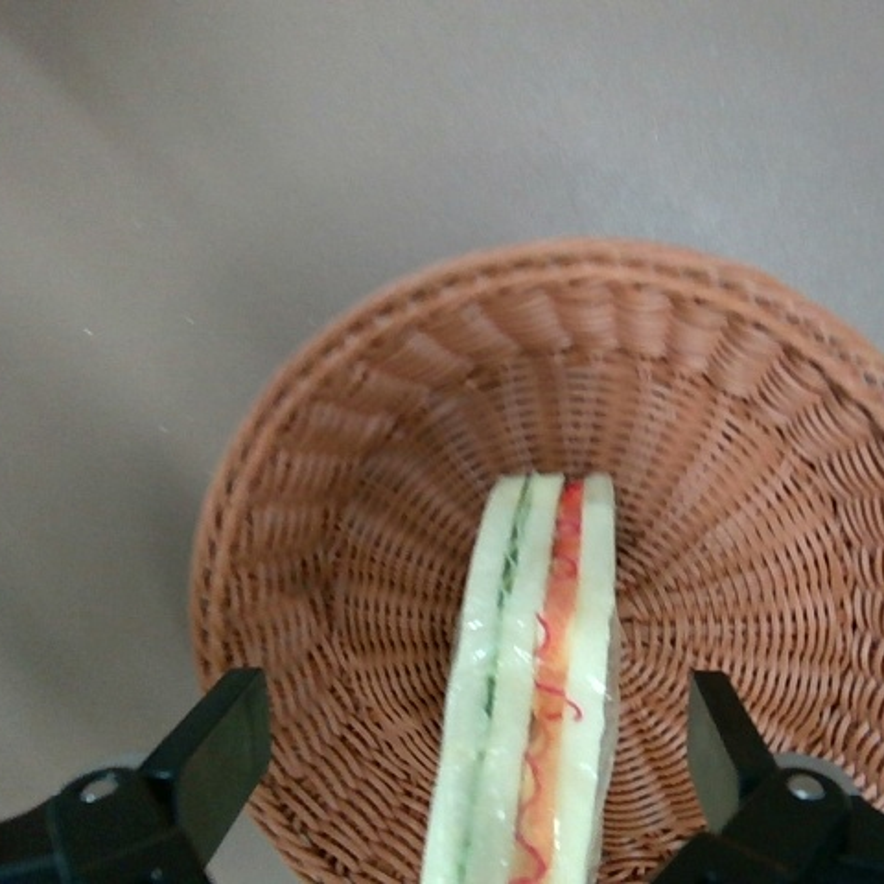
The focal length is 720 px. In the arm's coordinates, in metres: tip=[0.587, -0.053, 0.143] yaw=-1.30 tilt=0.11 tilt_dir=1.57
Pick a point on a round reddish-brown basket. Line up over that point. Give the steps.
Round reddish-brown basket: pixel (809, 544)
Spot straight below the gripper: (527, 571)
Error right in the picture ≈ 0.106 m
Error up in the picture ≈ -0.002 m
Picture right, in the arm's axes = (cos(yaw), sin(yaw)) = (cos(-1.30), sin(-1.30)) = (0.267, -0.964)
Picture up, in the arm's axes = (-sin(yaw), cos(yaw)) = (0.964, 0.267)
Move = error right · picture right + error up · picture up = 0.106 · (0.267, -0.964) + (-0.002) · (0.964, 0.267) = (0.026, -0.103) m
Target = tip + move = (0.587, -0.053) + (0.026, -0.103) = (0.613, -0.156) m
Distance to move = √(0.026² + (-0.103)²) = 0.106 m
Lined up to begin with (within 0.02 m)? 0.106 ≥ 0.02, so no
